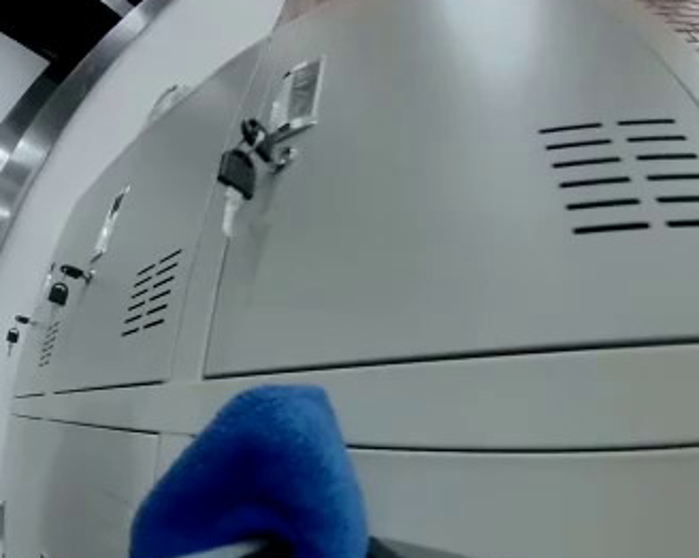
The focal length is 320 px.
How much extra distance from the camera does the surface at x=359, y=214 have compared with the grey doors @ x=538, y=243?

approximately 0.045 m

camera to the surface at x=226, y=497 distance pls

approximately 0.080 m

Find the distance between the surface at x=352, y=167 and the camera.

approximately 0.178 m

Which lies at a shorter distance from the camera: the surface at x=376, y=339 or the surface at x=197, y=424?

the surface at x=376, y=339

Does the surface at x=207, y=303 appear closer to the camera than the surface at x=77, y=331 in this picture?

yes

